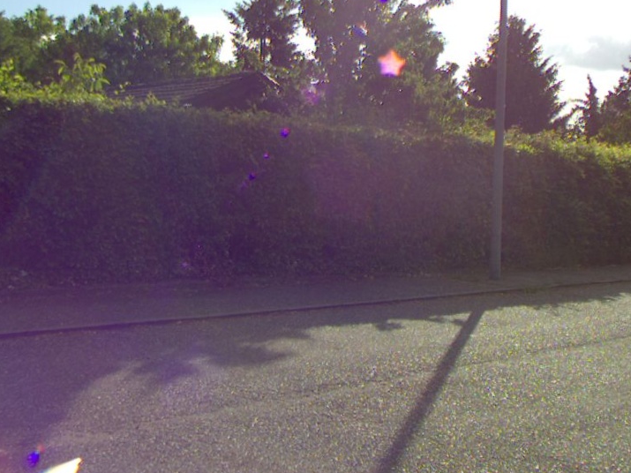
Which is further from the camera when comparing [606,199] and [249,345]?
[606,199]

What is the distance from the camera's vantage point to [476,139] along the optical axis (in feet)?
48.0

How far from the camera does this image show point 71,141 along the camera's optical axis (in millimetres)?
9509

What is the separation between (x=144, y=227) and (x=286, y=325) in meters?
2.51

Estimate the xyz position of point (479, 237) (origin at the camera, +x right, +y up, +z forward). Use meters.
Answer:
(2.71, -0.01, 15.21)

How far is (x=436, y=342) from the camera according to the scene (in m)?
8.22

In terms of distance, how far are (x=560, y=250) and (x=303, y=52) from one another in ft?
19.2

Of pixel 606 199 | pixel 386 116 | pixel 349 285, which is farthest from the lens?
pixel 606 199

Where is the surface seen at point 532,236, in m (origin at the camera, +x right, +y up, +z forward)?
(3.84, -0.01, 16.31)

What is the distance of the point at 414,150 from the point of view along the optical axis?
1374 cm

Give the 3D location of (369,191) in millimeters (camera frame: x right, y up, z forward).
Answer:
(754, 627, 12999)

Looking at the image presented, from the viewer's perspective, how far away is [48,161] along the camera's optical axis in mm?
9128

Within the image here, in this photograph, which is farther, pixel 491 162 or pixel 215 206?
pixel 491 162

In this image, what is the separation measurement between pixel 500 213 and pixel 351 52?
3.74 metres

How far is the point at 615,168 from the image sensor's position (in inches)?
711

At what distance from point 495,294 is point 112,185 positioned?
5.41 meters

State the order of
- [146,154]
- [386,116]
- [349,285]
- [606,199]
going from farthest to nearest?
[606,199], [386,116], [349,285], [146,154]

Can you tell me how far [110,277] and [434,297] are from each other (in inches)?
162

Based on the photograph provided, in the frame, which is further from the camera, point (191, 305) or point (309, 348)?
point (191, 305)

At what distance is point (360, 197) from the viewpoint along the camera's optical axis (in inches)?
504

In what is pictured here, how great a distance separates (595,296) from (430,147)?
318 centimetres

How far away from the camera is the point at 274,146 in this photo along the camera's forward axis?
11.5 m

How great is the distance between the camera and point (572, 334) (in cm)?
935
